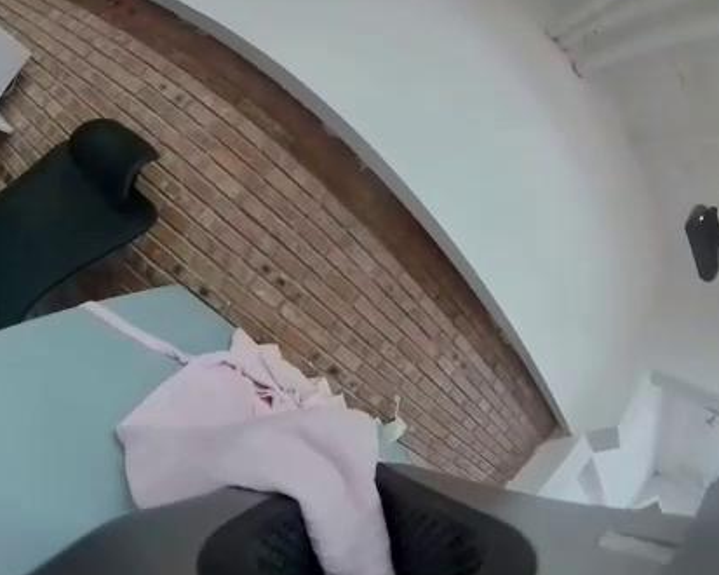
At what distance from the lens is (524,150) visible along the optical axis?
89.9 cm

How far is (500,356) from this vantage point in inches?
44.53

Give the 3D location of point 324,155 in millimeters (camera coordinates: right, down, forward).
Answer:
(-110, -433, 836)

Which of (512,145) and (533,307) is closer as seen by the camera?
(512,145)

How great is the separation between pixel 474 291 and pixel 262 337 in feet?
2.765

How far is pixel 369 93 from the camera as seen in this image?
72.2 centimetres

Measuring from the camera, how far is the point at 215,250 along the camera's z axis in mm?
756

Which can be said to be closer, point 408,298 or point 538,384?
point 408,298

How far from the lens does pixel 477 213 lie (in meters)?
0.856

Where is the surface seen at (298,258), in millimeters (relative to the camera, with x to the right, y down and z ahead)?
(-194, -95, 835)

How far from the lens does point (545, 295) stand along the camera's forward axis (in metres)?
0.993

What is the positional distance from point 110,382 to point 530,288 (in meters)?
1.235

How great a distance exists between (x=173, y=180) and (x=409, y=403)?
1.172 m

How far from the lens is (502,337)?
3.677 ft

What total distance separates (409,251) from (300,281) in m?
0.401

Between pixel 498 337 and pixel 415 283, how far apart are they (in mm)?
518

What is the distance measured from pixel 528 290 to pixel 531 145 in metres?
0.578

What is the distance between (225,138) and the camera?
0.742 metres

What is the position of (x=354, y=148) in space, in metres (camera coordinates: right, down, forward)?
(-0.015, -0.439, 0.807)

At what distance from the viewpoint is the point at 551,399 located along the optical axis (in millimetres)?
1159

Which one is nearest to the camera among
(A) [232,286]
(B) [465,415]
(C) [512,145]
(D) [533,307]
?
(A) [232,286]

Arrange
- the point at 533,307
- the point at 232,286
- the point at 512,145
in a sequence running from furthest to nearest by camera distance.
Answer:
the point at 533,307 → the point at 512,145 → the point at 232,286

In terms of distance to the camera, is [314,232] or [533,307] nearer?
[314,232]
